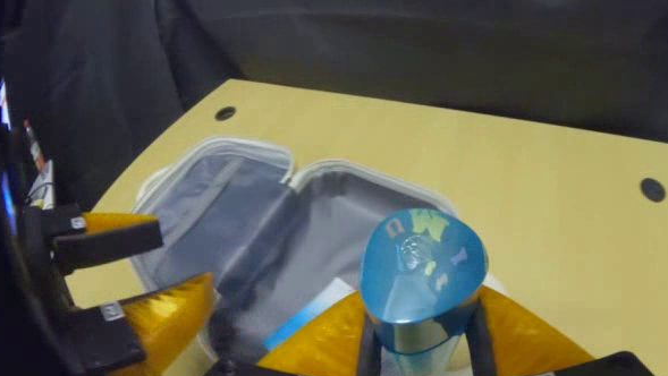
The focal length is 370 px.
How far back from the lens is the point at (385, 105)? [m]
0.68 m or so.
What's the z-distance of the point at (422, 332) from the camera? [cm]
Maybe 10 cm.
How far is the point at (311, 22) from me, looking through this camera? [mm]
Approximately 639 mm.
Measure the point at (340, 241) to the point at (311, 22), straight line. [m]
About 0.47 m apart.
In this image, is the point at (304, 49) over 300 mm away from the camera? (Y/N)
Y.
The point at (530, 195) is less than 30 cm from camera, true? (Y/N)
N.
